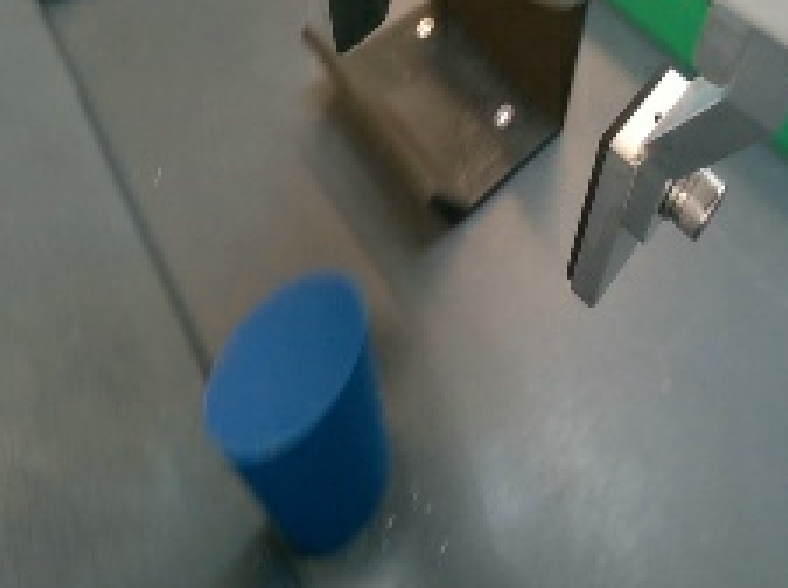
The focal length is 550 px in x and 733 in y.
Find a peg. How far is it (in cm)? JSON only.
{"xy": [295, 411], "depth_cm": 15.5}
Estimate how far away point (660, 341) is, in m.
0.27
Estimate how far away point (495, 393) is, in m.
0.26
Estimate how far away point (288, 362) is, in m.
0.16
